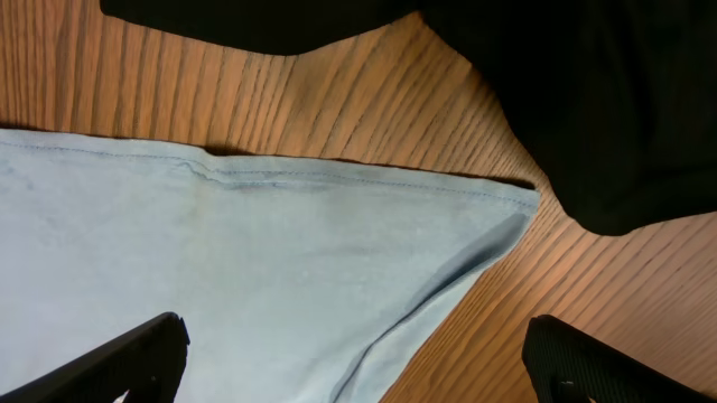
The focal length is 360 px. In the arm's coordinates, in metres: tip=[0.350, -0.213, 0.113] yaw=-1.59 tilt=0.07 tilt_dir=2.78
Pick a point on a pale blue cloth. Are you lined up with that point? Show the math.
Pale blue cloth: pixel (315, 258)
Where the gripper would land: (362, 160)
Offset right in the picture ≈ -0.028 m
Offset up in the picture ≈ -0.066 m
Picture right, in the arm's axes = (cos(yaw), sin(yaw)) = (cos(-1.59), sin(-1.59)) = (-0.019, -1.000)
Picture up, in the arm's axes = (-sin(yaw), cos(yaw)) = (1.000, -0.019)
Move = offset right × picture right + offset up × picture up = -0.028 × (-0.019, -1.000) + (-0.066) × (1.000, -0.019) = (-0.065, 0.029) m
Target = tip + move = (0.350, -0.213) + (-0.065, 0.029) = (0.285, -0.184) m
Length of the move = √((-0.065)² + 0.029²) = 0.071 m
Lined up (within 0.02 m)? 0.071 ≥ 0.02, so no
